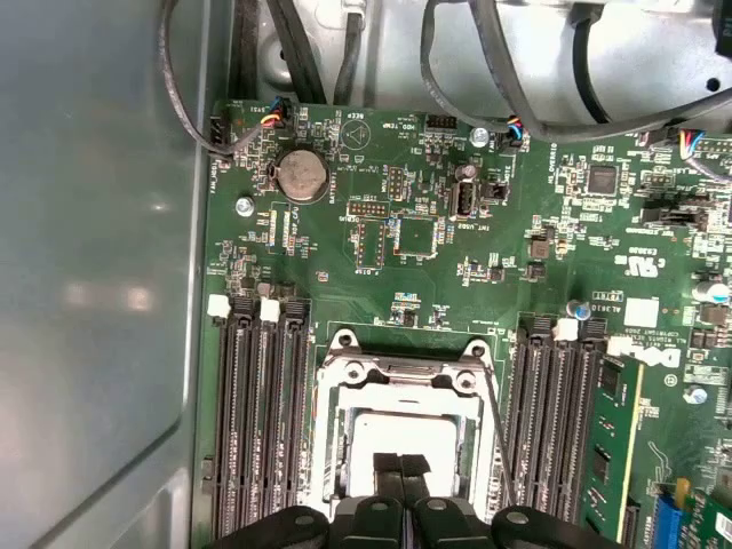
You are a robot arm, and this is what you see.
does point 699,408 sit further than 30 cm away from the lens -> no
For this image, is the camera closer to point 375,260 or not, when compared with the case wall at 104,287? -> no
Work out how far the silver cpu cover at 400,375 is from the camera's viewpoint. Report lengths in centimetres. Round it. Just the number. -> 19
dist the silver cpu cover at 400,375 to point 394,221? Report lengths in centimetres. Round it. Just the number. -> 6
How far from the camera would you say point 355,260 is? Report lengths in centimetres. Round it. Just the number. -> 19
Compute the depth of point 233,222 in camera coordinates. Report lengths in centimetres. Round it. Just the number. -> 19
